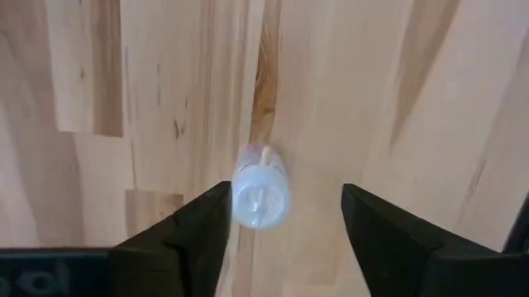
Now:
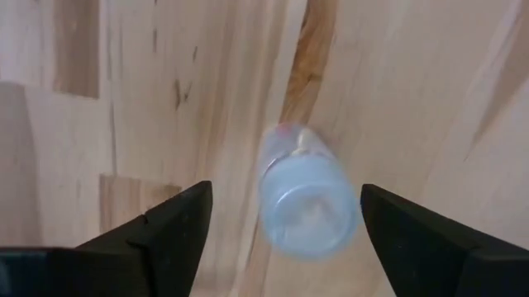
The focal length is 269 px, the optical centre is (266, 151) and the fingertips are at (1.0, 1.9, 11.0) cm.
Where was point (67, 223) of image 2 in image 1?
[103, 227]
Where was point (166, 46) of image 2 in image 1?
[166, 100]
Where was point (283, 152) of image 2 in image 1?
[251, 160]
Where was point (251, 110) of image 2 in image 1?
[228, 136]
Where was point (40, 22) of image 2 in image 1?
[84, 91]
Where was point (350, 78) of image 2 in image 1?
[294, 109]
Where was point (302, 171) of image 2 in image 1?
[259, 173]
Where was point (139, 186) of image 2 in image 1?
[153, 196]
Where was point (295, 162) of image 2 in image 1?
[256, 167]
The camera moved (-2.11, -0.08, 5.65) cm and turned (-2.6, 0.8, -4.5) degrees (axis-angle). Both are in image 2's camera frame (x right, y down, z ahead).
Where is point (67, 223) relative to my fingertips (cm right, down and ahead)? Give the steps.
Match in image 1: (103, 227)
Lens distortion: small
Corrected for the turn = (103, 227) rotated by (2.6, -0.8, 4.5) degrees = (95, 202)
Shift in x = 95 - 67 = 28 px
Pixels from centre = 95 - 266 = -171 px
Depth = (focal length * move right - pixels from centre * move ahead) / shift = (269 * (-2.11) - (-171) * 5.65) / 28 = (-567.59 - (-966.15)) / 28 = 398.56 / 28 = 14.2 cm
Right of the camera: about -10.7 cm
Down from the camera: about 3.9 cm
From the fingertips = (right, down, depth) - fingertips = (-10.7, 3.9, 14.2) - (1.0, 1.9, 11.0) = (-11.7, 2.0, 3.2) cm
If I closed now, would that point be between the fingertips? no
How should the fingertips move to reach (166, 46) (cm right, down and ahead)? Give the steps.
Match in image 1: (166, 100)
Lens distortion: small
Corrected for the turn = (166, 100) rotated by (2.6, -0.8, 4.5) degrees = (166, 79)
Shift in y = 79 - 46 = 33 px
Pixels from centre = 79 - 151 = -72 px
Depth = (focal length * move down - pixels from centre * move ahead) / shift = (269 * (-0.08) - (-72) * 5.65) / 33 = (-21.52 - (-406.8)) / 33 = 385.28 / 33 = 11.7 cm
Right of the camera = (x - centre x) * depth / focal length = (166 - 266) * 11.7 / 269 = -4.3 cm
Down from the camera = (y - centre y) * depth / focal length = (46 - 151) * 11.7 / 269 = -4.6 cm
From the fingertips = (right, down, depth) - fingertips = (-4.3, -4.6, 11.7) - (1.0, 1.9, 11.0) = (-5.3, -6.5, 0.7) cm
If I closed now, would that point be between the fingertips? no
